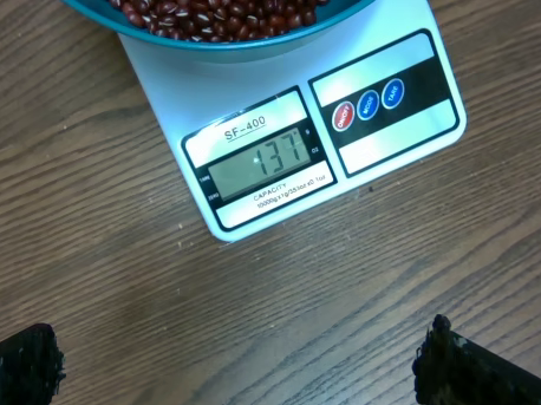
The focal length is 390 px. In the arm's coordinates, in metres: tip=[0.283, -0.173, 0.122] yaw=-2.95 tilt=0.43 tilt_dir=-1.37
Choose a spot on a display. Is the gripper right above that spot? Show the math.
Display: pixel (273, 157)
Spot straight below the gripper: (245, 263)
Offset right in the picture ≈ 0.014 m
Offset up in the picture ≈ 0.060 m
Picture right, in the arm's axes = (cos(yaw), sin(yaw)) = (cos(-2.95), sin(-2.95)) = (-0.982, -0.190)
Picture up, in the arm's axes = (-sin(yaw), cos(yaw)) = (0.190, -0.982)
Move = offset right × picture right + offset up × picture up = 0.014 × (-0.982, -0.190) + 0.060 × (0.190, -0.982) = (-0.002, -0.062) m
Goal = tip + move = (0.283, -0.173) + (-0.002, -0.062) = (0.281, -0.235) m
Distance to move = √((-0.002)² + (-0.062)²) = 0.062 m
Lined up (within 0.02 m)? 0.062 ≥ 0.02, so no
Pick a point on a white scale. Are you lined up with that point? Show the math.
White scale: pixel (291, 125)
Spot straight below the gripper: (245, 263)
Offset right in the picture ≈ 0.023 m
Offset up in the picture ≈ 0.077 m
Picture right, in the arm's axes = (cos(yaw), sin(yaw)) = (cos(-2.95), sin(-2.95)) = (-0.982, -0.190)
Picture up, in the arm's axes = (-sin(yaw), cos(yaw)) = (0.190, -0.982)
Move = offset right × picture right + offset up × picture up = 0.023 × (-0.982, -0.190) + 0.077 × (0.190, -0.982) = (-0.008, -0.080) m
Goal = tip + move = (0.283, -0.173) + (-0.008, -0.080) = (0.275, -0.253) m
Distance to move = √((-0.008)² + (-0.080)²) = 0.080 m
Lined up (within 0.02 m)? 0.080 ≥ 0.02, so no
